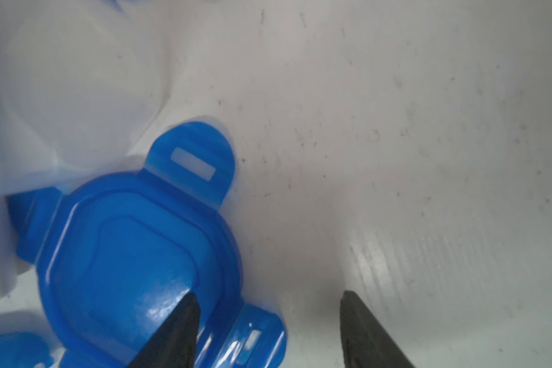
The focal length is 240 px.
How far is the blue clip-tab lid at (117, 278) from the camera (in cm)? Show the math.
Actual span ~ 8.1 cm
Edge pixels: (42, 300), (236, 244)
Span in pixels = sqrt((236 - 42)**2 + (300 - 244)**2) = 202 px
Depth = focal length * actual span / span in pixels = 240 * 8.1 / 202 = 9.6 cm
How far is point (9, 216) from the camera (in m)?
0.093
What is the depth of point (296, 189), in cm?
9.5
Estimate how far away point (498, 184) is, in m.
0.089
